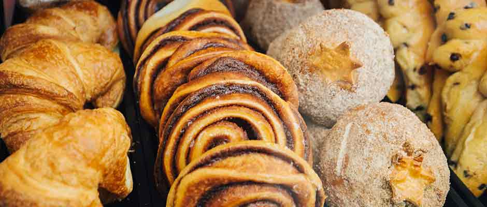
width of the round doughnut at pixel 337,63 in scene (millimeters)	85
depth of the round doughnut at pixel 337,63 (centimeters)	42.6
